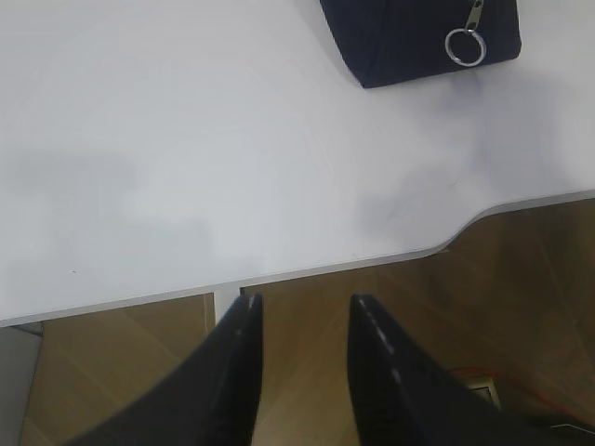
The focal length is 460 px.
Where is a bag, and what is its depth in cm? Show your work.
Position in the image: (391, 41)
Edge pixels: (337, 44), (521, 44)
Size in pixels = 521 − 337 = 184 px
Real size ≈ 15.0 cm
Depth = focal length × real size ÷ size in pixels = 460 × 15.0 ÷ 184 = 37.5 cm
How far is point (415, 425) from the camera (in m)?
0.065
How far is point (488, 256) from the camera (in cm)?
112.0
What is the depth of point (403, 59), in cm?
36.1
